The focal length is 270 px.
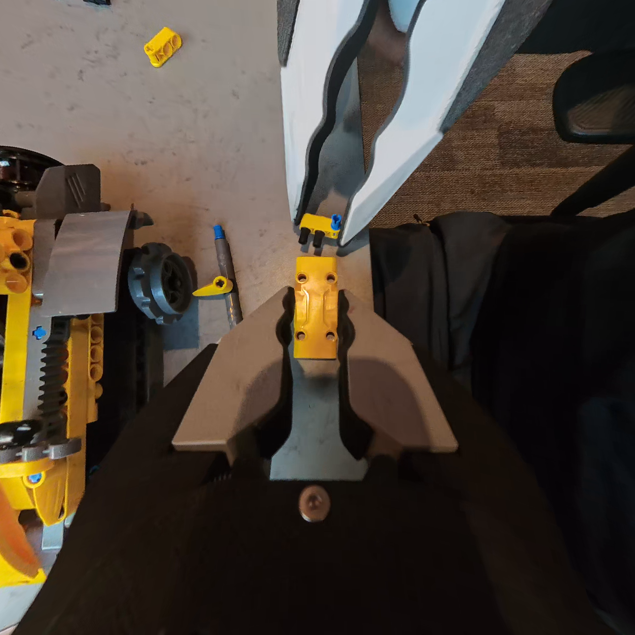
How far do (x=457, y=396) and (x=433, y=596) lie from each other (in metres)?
0.046

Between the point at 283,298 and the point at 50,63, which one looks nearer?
the point at 283,298

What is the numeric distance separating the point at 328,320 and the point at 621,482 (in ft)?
0.592

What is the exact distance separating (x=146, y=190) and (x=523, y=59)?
4.645 ft

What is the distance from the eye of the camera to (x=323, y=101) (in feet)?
0.370

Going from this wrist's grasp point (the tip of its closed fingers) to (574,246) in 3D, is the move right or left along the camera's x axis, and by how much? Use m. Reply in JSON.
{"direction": "right", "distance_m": 0.199}

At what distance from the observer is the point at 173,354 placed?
15.0 cm

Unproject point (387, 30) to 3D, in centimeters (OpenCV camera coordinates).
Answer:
(3.5, -14.3, 13.2)

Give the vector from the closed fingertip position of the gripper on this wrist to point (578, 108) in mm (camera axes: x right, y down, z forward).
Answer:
(219, -160, 71)

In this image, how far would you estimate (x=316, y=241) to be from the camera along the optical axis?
148 mm

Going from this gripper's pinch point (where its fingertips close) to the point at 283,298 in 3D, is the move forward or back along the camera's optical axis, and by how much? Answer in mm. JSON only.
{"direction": "back", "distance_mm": 30}

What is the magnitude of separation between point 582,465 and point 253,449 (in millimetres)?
201

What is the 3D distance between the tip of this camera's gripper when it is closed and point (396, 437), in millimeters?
100

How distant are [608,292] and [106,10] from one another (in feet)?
1.184

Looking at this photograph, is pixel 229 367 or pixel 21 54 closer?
pixel 229 367

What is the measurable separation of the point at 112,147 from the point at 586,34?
329mm

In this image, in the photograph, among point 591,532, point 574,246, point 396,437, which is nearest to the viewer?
point 396,437

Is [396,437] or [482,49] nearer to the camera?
[396,437]

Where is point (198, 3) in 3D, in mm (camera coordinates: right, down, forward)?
(-77, -205, 174)

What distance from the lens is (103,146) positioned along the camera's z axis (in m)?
0.162

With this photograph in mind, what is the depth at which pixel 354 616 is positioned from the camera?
0.125ft

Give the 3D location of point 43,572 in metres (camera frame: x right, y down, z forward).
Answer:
(-0.113, 0.106, 0.110)

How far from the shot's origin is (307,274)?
0.149 meters

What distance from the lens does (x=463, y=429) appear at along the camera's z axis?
67 mm

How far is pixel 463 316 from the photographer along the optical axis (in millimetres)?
250

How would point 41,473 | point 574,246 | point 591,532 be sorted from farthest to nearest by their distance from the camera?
point 574,246 → point 591,532 → point 41,473

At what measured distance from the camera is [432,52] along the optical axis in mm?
96
